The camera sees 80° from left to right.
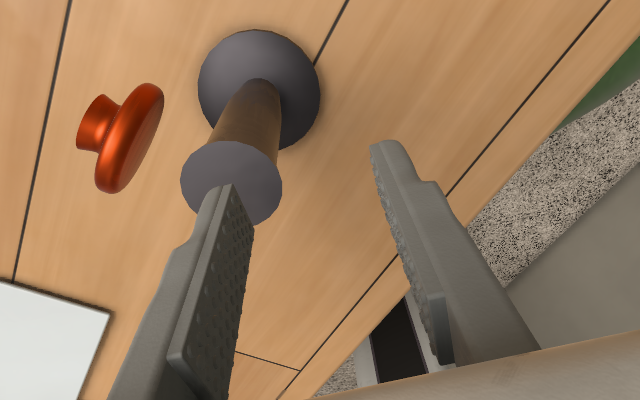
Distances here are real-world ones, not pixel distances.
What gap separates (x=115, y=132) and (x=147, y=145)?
0.122ft

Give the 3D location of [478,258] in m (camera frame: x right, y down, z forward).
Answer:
(0.031, 0.011, 0.074)

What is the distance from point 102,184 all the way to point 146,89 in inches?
1.55

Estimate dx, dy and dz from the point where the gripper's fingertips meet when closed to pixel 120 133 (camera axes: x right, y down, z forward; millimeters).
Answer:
(-65, -14, -12)

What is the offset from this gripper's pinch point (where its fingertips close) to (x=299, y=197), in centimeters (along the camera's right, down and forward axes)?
(-1.3, 0.7, 19.2)

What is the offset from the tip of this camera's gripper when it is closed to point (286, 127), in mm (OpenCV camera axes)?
(-21, -46, 143)

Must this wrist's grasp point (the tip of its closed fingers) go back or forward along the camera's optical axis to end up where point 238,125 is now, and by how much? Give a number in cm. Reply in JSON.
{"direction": "forward", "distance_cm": 3.5}

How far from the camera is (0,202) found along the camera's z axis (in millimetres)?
327

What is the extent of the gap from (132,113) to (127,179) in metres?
0.035

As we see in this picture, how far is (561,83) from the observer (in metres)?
0.295

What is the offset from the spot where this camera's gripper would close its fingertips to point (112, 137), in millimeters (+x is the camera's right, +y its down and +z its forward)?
(-68, -13, -13)

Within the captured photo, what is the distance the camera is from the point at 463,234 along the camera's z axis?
0.263 feet

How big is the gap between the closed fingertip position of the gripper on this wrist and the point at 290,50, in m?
0.152

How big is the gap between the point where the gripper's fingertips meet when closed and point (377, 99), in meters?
0.171

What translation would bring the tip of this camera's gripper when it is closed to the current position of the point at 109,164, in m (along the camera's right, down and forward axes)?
(-0.070, -0.004, -0.010)

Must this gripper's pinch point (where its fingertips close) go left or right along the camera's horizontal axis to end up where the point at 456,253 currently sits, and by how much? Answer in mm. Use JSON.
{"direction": "right", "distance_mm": 32}

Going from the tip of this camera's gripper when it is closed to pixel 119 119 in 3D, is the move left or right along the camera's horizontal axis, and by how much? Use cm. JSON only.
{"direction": "left", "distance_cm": 6.6}

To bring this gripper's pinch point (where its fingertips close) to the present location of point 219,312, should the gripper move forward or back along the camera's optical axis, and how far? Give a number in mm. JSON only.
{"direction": "back", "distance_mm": 49}

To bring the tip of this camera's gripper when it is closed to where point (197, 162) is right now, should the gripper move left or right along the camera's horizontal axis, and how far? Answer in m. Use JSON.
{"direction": "left", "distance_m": 0.046}

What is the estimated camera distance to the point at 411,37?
10.73 inches
